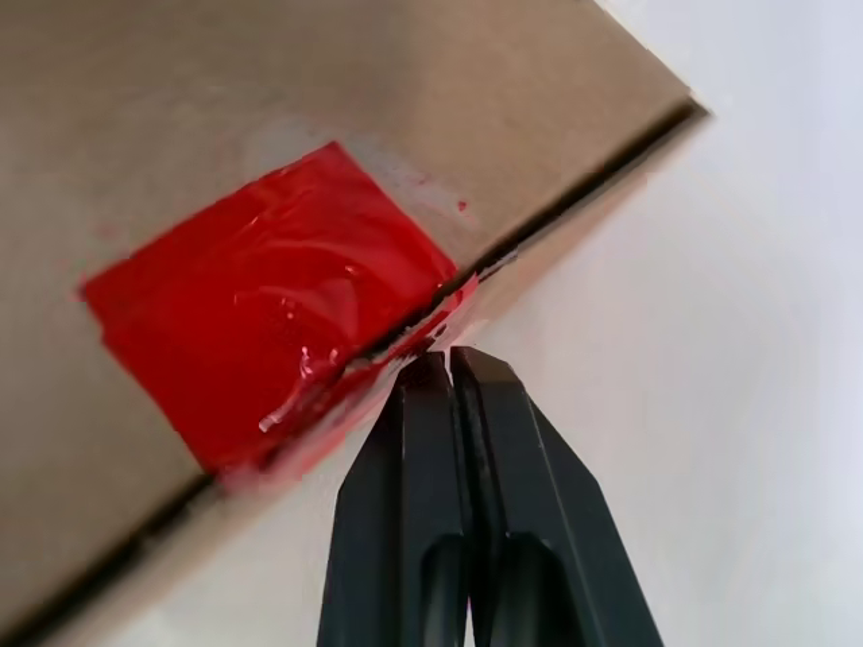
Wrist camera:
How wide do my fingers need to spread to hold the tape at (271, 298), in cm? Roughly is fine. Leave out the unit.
4

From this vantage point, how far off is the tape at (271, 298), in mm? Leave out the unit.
67

